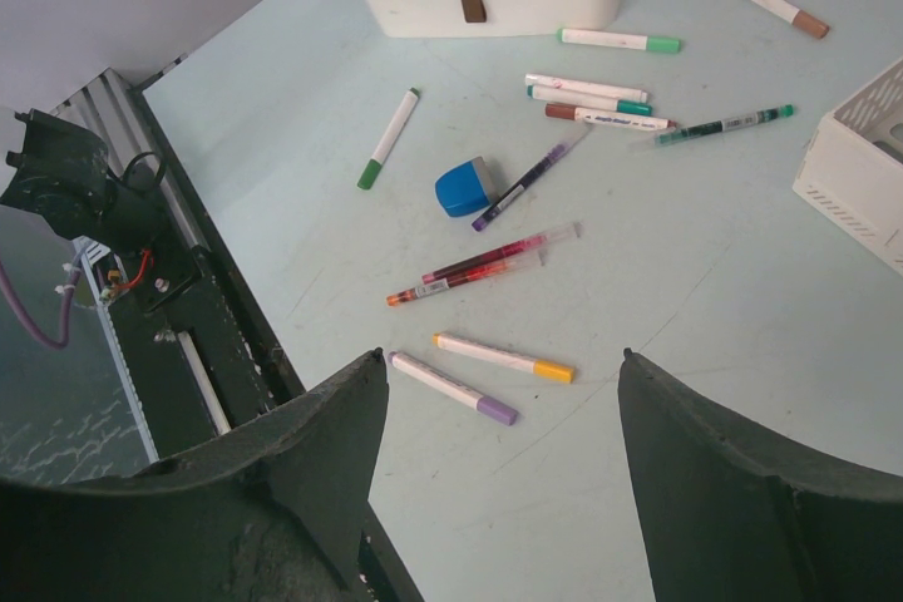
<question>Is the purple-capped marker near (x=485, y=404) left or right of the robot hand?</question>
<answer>left</answer>
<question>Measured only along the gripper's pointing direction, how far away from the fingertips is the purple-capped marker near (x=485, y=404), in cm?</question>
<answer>roughly 12.4 cm</answer>
